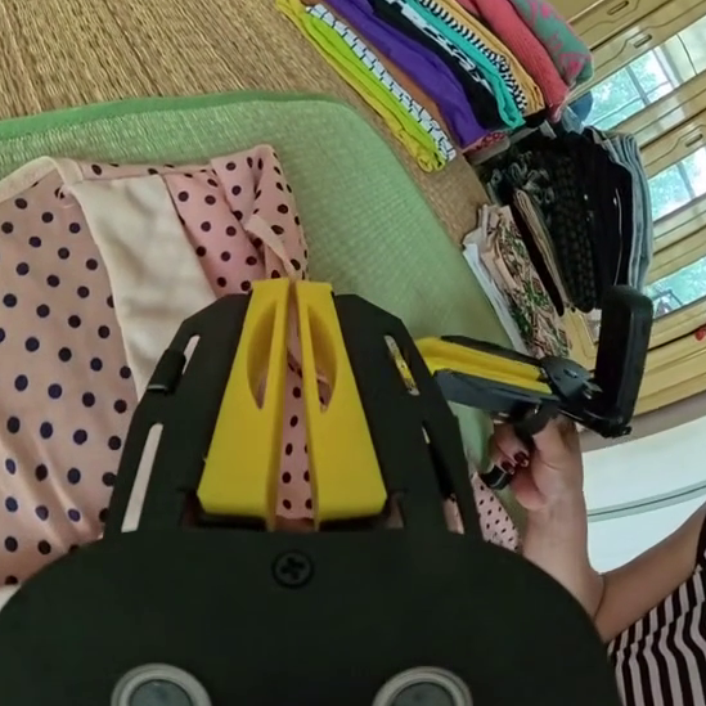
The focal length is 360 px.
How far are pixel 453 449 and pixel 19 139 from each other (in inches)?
9.30

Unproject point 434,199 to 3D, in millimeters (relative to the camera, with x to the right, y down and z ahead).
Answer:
(124, -218, 496)

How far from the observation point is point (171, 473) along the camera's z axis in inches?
2.56

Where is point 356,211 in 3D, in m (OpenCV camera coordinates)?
(0.006, -0.134, 0.329)

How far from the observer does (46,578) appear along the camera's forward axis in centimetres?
4.0

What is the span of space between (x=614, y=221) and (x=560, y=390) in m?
0.712

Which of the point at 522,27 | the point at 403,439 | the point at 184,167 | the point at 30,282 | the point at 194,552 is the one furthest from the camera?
the point at 522,27

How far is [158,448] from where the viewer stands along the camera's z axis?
0.068 meters

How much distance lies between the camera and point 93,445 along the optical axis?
4.99 inches

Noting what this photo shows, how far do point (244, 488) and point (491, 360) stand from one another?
187 mm

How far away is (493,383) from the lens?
206mm

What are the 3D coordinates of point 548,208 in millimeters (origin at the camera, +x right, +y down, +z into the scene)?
(448, -301, 715)

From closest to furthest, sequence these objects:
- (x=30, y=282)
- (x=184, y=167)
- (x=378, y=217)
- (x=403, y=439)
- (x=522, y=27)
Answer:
1. (x=403, y=439)
2. (x=30, y=282)
3. (x=184, y=167)
4. (x=378, y=217)
5. (x=522, y=27)

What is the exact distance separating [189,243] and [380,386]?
0.147 metres

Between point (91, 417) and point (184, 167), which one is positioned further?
point (184, 167)

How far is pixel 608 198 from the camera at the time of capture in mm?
643

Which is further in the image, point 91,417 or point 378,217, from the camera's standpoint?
point 378,217

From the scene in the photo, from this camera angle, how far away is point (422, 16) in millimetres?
355

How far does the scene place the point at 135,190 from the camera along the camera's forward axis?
0.153 m

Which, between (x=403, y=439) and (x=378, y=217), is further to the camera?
(x=378, y=217)

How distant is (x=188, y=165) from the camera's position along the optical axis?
183 mm

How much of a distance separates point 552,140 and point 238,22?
2.388 feet
